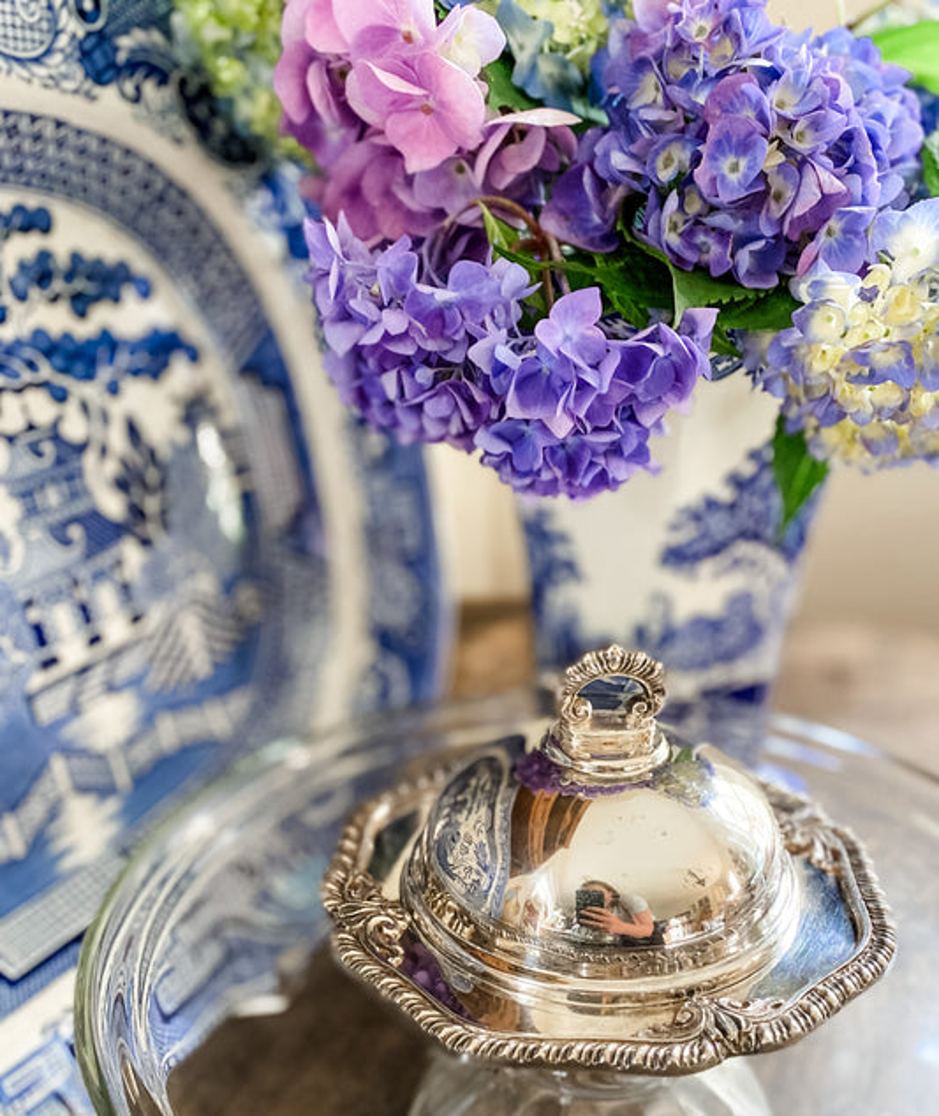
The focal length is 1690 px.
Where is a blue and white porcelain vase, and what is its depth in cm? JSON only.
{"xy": [680, 560], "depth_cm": 76.6}
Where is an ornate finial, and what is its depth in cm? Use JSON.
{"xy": [619, 724], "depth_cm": 57.6}
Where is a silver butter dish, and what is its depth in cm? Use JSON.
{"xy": [603, 895], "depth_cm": 55.0}
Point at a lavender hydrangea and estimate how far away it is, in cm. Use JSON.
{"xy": [497, 365], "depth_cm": 54.8}
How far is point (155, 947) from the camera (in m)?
0.646
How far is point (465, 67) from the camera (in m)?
0.553
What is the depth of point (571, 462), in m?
0.571
